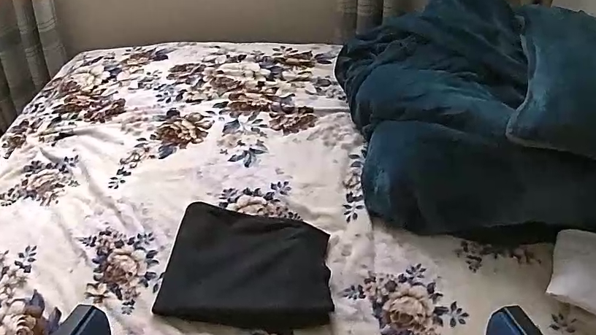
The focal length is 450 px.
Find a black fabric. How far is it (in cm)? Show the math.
Pixel: (250, 271)
Edges: (170, 257), (329, 286)
Apparent size = sqrt((329 - 170)^2 + (286 - 257)^2) = 162 px
Actual size: about 32.3 cm
Distance from the camera = focal length * actual size / apparent size = 450 * 32.3 / 162 = 89.7 cm
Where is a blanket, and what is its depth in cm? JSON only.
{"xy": [437, 84], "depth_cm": 100.2}
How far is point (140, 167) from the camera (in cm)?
111.0
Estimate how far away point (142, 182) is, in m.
1.07
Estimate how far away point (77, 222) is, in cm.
95.4
